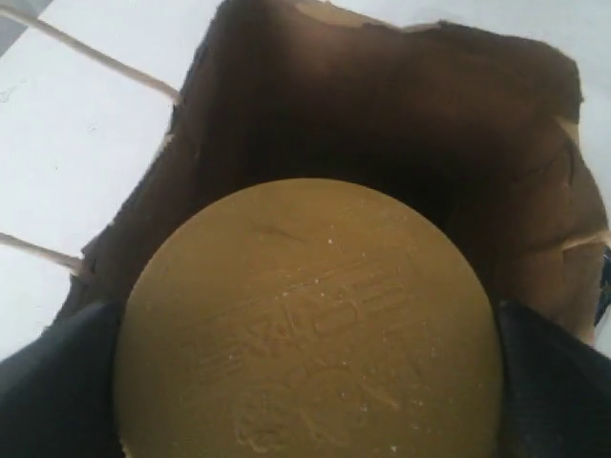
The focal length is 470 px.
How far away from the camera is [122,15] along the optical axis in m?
0.535

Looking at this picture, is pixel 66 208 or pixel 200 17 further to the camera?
pixel 200 17

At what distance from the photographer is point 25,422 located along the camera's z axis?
7.6 cm

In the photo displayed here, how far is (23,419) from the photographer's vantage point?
7.6 centimetres

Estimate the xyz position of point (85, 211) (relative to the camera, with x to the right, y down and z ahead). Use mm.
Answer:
(-205, 4, 443)

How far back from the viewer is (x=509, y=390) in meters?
0.107

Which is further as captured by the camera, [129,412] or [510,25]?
[510,25]

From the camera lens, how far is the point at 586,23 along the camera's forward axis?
543mm

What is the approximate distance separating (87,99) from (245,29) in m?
0.338

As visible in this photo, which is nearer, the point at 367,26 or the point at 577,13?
the point at 367,26

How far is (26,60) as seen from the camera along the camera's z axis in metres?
0.510

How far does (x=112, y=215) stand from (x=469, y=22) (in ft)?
1.441

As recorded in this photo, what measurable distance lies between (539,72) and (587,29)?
43.9cm

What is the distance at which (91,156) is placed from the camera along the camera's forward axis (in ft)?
1.526

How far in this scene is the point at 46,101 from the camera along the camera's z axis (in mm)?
489

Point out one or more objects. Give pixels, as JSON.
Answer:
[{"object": "gold lid", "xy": [305, 324]}]

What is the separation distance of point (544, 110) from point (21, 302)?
0.429m

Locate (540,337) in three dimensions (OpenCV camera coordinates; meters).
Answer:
(0.048, 0.026, 0.096)
